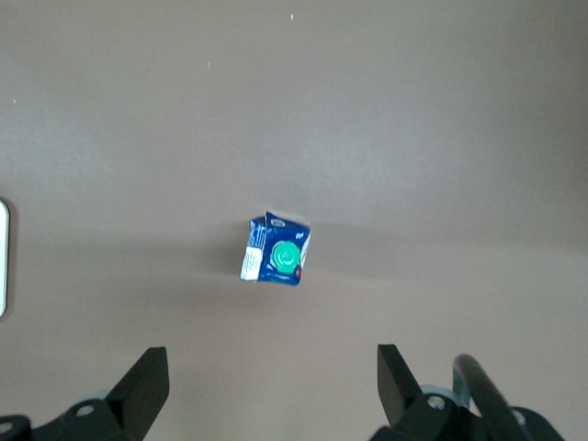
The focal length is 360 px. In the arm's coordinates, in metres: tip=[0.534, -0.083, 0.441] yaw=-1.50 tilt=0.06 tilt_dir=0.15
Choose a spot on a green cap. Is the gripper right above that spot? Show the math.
Green cap: at (285, 253)
Spot straight below the gripper: (287, 254)
Error right in the image ≈ -0.003 m
Error up in the image ≈ 0.001 m
Image right, in the arm's axes = (cos(yaw), sin(yaw)) = (cos(-1.50), sin(-1.50)) = (0.071, -0.997)
Image up, in the arm's axes = (-sin(yaw), cos(yaw)) = (0.997, 0.071)
Move = error right × image right + error up × image up = -0.003 × (0.071, -0.997) + 0.001 × (0.997, 0.071) = (0.001, 0.003) m
New position = tip + move = (0.534, -0.083) + (0.001, 0.003) = (0.535, -0.080) m
Length of the move = √(0.001² + 0.003²) = 0.003 m
Lined up (within 0.02 m)? 0.003 < 0.02, so yes
